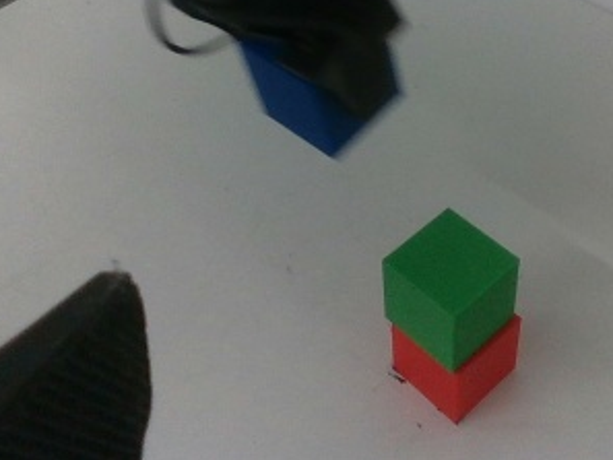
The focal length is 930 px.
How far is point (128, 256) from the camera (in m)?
0.595
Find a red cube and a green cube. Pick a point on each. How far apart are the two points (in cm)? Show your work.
Red cube: pixel (457, 388), depth ≈ 48.4 cm
Green cube: pixel (453, 271), depth ≈ 45.7 cm
Gap across the image ≈ 6.6 cm
Depth gap = 48.4 - 45.7 = 2.7 cm
Straight-line distance = sqrt(gap across the image^2 + depth gap^2) = sqrt(6.6^2 + 2.7^2) = 7.1 cm
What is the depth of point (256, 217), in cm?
61.6
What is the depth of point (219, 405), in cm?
51.9
